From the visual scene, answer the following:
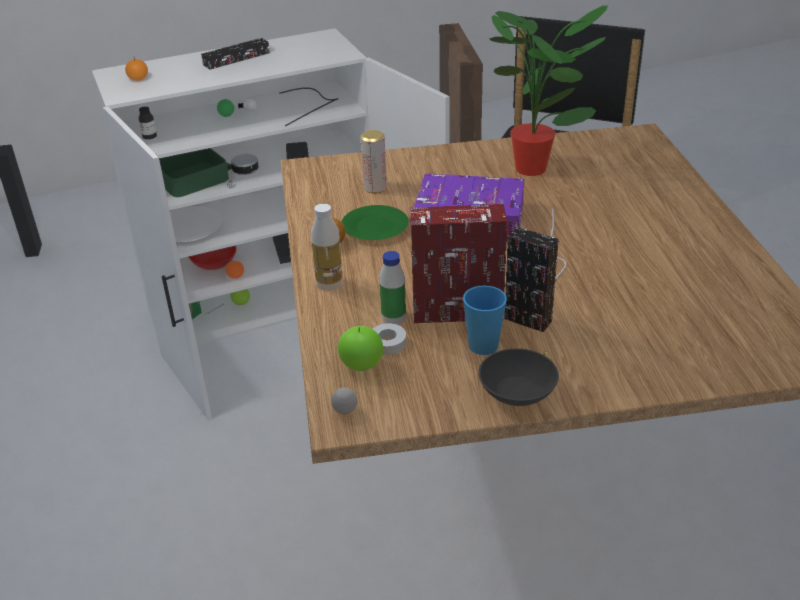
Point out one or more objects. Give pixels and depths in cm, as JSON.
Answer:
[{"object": "box", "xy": [530, 278], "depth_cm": 161.5}]

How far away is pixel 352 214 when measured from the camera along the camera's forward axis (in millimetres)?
1995

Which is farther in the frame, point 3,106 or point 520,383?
point 3,106

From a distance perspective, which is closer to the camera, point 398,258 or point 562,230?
point 398,258

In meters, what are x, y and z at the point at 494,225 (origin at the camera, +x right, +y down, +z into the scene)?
(0.160, -0.126, 1.578)

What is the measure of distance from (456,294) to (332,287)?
0.863 feet

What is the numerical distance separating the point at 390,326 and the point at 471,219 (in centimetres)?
24.4

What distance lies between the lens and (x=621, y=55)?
9.942 ft

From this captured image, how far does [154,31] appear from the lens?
12.409ft

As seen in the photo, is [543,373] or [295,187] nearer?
[543,373]

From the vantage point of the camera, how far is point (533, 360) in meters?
1.560

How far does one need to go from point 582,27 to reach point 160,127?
1.430 metres

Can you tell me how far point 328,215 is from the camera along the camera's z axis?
170.9 centimetres

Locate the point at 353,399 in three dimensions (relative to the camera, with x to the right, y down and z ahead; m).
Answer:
(-0.074, 0.159, 1.487)

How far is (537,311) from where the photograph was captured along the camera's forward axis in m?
1.646

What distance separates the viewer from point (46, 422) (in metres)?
2.814

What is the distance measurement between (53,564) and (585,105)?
2.177 metres

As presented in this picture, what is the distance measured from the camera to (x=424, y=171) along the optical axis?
7.113ft
